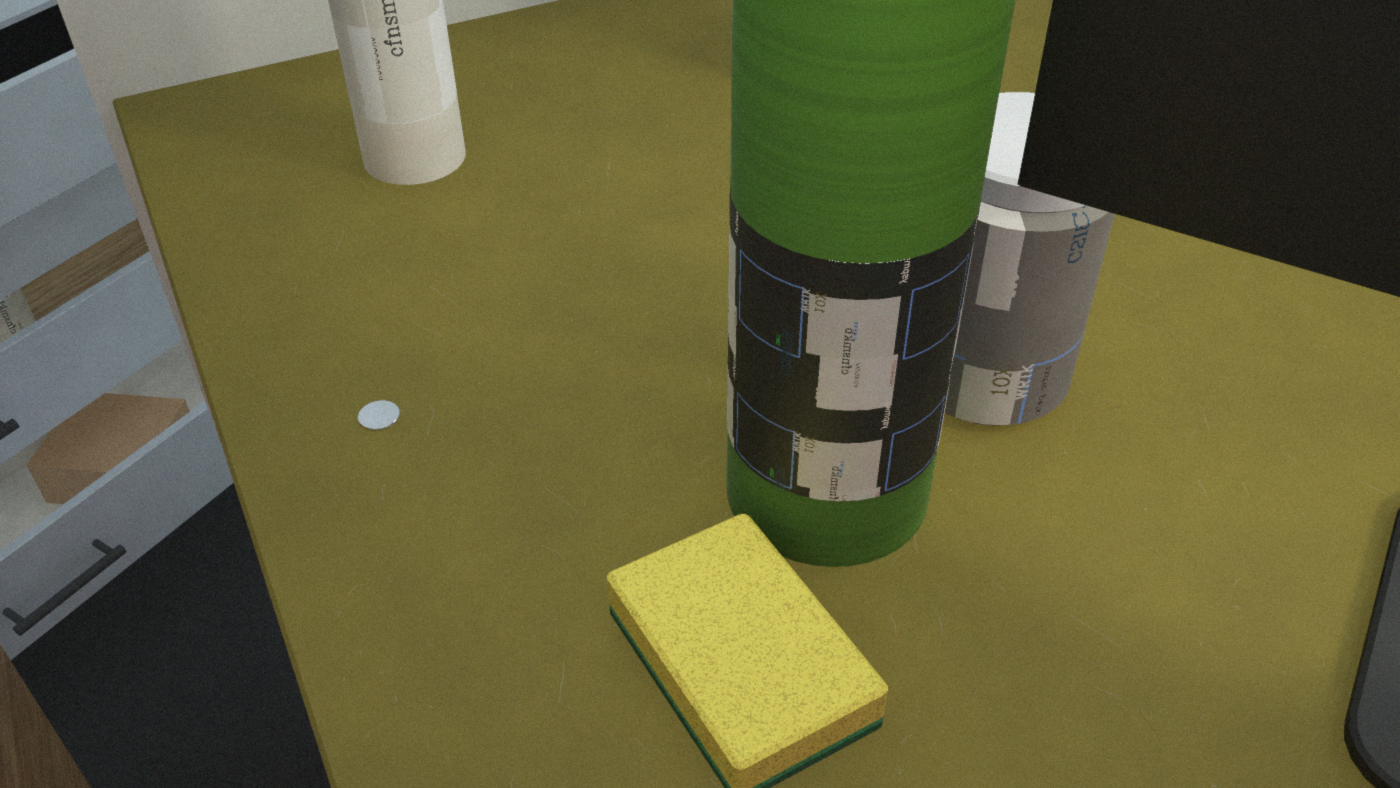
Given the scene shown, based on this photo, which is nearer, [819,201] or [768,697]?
[819,201]

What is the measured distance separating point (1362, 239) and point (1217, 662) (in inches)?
6.73

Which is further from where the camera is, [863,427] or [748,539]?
[748,539]

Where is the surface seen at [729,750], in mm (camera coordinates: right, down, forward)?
(10, 121, 429)

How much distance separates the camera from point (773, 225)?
419 mm

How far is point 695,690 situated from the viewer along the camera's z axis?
446 mm

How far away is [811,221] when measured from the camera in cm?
40.8

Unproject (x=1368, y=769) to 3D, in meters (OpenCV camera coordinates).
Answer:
(0.234, 0.131, 0.442)

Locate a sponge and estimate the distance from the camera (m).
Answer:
[745,654], 0.457 m

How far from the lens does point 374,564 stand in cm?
52.1

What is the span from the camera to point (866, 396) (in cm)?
45.5

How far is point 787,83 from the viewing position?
0.381m

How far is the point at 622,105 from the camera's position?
2.607ft

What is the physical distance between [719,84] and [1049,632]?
45.1 cm

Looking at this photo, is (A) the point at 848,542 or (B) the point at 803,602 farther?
(A) the point at 848,542

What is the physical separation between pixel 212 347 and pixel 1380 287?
510 millimetres

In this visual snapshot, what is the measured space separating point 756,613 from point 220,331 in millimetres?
328

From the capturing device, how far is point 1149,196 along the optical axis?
439 millimetres
